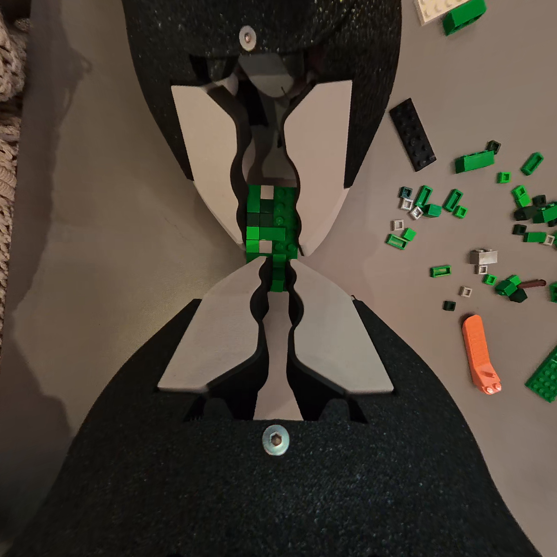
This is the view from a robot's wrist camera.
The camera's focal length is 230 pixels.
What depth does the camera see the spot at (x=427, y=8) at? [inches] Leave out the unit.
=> 6.3
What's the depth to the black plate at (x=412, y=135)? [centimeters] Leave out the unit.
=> 17.2
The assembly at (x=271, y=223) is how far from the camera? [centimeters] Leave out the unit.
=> 14.1
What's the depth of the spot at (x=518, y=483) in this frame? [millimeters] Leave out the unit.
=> 238
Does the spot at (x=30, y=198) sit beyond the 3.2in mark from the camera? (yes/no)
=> yes
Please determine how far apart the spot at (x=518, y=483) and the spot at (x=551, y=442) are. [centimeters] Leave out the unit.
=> 5.3
